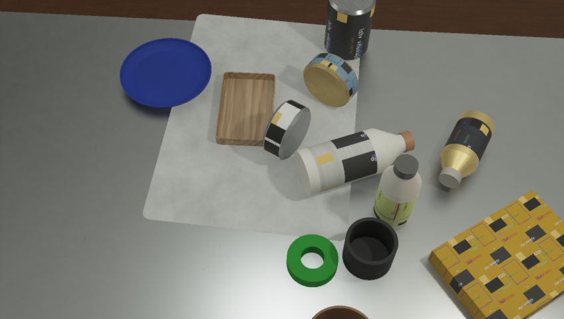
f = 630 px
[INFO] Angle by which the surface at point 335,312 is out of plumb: 2 degrees
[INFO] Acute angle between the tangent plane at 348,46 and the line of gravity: 0 degrees
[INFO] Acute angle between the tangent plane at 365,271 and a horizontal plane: 90 degrees
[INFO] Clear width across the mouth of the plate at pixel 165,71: 14.3 cm
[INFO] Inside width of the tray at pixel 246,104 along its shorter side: 8.1 cm
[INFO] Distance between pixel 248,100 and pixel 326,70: 14.3 cm
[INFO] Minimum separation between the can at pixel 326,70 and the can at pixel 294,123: 5.7 cm
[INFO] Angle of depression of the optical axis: 56 degrees
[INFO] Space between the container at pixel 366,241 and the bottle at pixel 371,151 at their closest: 6.9 cm
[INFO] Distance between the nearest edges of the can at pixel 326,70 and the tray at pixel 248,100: 4.7 cm
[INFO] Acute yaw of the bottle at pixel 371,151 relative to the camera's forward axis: 69 degrees
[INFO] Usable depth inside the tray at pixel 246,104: 1.5 cm
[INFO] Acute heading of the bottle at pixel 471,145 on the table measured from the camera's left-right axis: 61 degrees
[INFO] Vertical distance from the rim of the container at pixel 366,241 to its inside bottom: 4.7 cm
